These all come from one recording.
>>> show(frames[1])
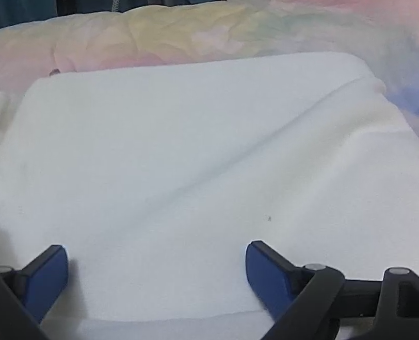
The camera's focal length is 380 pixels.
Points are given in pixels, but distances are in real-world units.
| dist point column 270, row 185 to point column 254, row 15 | 15.1 in |
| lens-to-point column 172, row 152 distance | 7.7 in |
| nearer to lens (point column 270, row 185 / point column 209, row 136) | Point column 270, row 185 |
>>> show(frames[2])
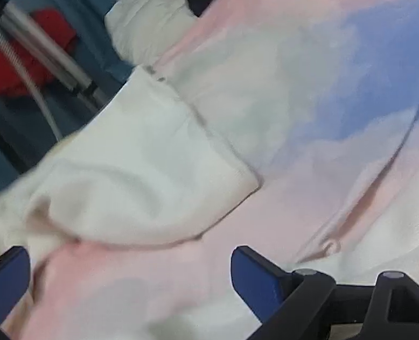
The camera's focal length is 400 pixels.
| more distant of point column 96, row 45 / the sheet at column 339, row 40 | Point column 96, row 45 |
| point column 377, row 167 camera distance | 7.1 in |
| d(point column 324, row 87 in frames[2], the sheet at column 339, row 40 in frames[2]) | 1.9 in |
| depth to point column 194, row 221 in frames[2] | 9.5 in |
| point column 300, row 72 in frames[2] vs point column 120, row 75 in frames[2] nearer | Point column 300, row 72 in frames[2] |
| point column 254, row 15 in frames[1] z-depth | 19.2 in |
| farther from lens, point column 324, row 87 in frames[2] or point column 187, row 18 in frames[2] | Point column 187, row 18 in frames[2] |
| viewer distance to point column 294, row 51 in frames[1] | 16.0 in |
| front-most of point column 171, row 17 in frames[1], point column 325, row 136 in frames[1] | Point column 325, row 136 in frames[1] |
